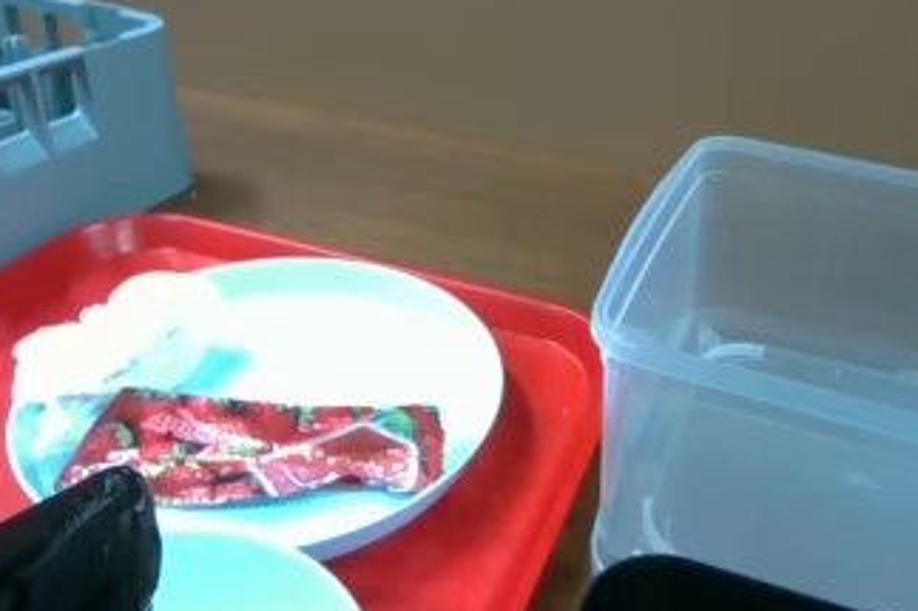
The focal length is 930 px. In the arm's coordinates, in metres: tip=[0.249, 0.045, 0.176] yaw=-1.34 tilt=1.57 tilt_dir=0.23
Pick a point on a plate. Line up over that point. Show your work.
Plate: pixel (254, 390)
Going straight down, the gripper lands: below the picture
Gap right in the picture ≈ -0.128 m
Gap up in the picture ≈ 0.239 m
Picture right, in the arm's axes = (cos(yaw), sin(yaw)) = (cos(-1.34), sin(-1.34)) = (0.229, -0.973)
Picture up, in the arm's axes = (-sin(yaw), cos(yaw)) = (0.973, 0.229)
Move = gap right × picture right + gap up × picture up = -0.128 × (0.229, -0.973) + 0.239 × (0.973, 0.229) = (0.203, 0.179) m
Target = tip + move = (0.249, 0.045) + (0.203, 0.179) = (0.452, 0.224) m
Length of the move = √(0.203² + 0.179²) = 0.271 m
Lined up before the move (within 0.02 m)? 0.271 ≥ 0.02, so no
